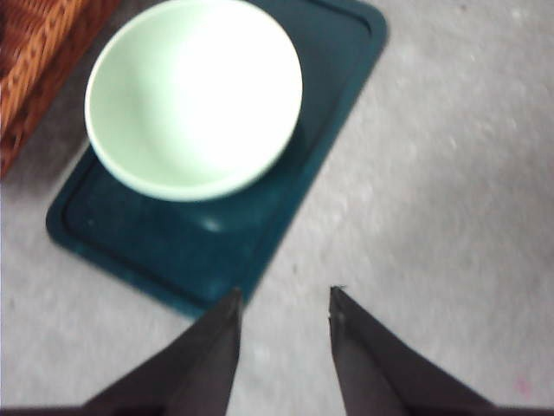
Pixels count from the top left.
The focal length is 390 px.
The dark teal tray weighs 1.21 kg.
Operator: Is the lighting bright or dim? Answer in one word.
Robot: Bright
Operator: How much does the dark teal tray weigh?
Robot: 1.21 kg
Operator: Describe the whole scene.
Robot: A pale round bowl sits on a dark teal rectangular tray, which rests on a mottled grey surface. Part of a brown woven item shows in the top left corner. Two dark gripper fingers reach in from the bottom edge.
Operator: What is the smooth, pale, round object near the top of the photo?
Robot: It is a pale bowl.
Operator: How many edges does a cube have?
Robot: A cube has twelve edges.
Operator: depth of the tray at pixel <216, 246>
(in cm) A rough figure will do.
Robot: Approximately 27 centimetres.
